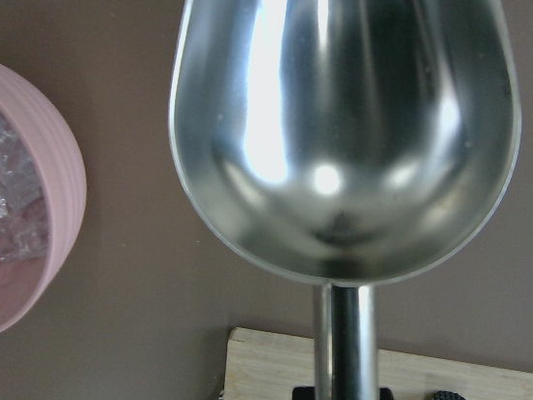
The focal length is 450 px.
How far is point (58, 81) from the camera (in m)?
0.349
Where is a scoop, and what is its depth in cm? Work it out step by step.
Location: (346, 108)
Endpoints: (177, 168), (512, 168)
Size in the image = 512 - 177 = 335 px
Actual size ≈ 10.9 cm
Depth = focal length × actual size / size in the image = 450 × 10.9 / 335 = 14.6 cm
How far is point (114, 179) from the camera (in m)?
0.366
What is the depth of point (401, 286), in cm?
35.7
